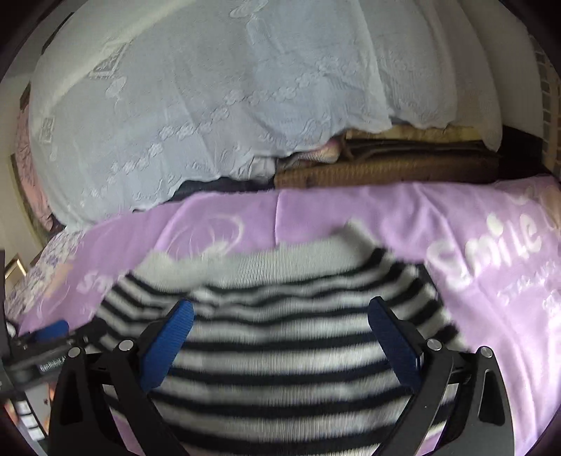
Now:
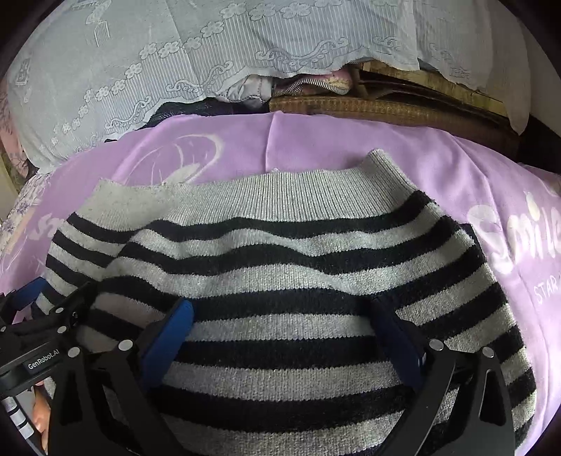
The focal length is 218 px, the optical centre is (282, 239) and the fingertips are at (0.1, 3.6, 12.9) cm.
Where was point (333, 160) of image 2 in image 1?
[322, 229]
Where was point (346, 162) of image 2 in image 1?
[331, 231]
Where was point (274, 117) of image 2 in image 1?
[279, 198]
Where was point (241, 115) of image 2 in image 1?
[253, 194]
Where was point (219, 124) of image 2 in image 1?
[238, 205]
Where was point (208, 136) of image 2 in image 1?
[231, 218]
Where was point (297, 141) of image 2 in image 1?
[297, 217]
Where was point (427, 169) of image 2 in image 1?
[391, 225]
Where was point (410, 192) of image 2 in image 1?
[372, 249]
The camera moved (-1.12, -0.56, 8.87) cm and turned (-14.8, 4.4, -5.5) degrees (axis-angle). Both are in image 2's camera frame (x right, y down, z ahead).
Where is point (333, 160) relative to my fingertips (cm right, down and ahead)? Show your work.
In image 1: (322, 229)
Lens distortion: too large to triangulate
Estimated depth ≈ 18.5 cm
Right of the camera ≈ 4.6 cm
Down from the camera ≈ -7.2 cm
From the fingertips = (right, down, depth) - fingertips = (4.6, -7.2, 18.5) - (0.1, 3.6, 12.9) = (4.5, -10.8, 5.6) cm
Would the fingertips close on that exact spot? no
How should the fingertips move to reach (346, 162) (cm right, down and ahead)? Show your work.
In image 1: (331, 231)
Lens distortion: too large to triangulate
Estimated depth ≈ 18.1 cm
Right of the camera ≈ 5.8 cm
Down from the camera ≈ -6.9 cm
From the fingertips = (right, down, depth) - fingertips = (5.8, -6.9, 18.1) - (0.1, 3.6, 12.9) = (5.7, -10.5, 5.2) cm
Would the fingertips close on that exact spot? no
